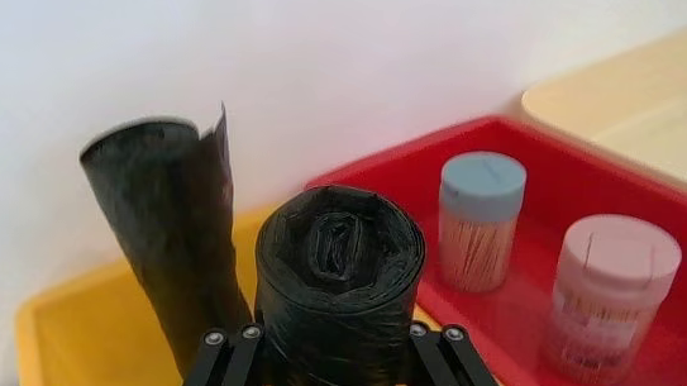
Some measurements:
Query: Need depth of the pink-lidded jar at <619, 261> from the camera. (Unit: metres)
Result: 0.231 metres
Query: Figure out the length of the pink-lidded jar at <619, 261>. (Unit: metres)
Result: 0.091 metres
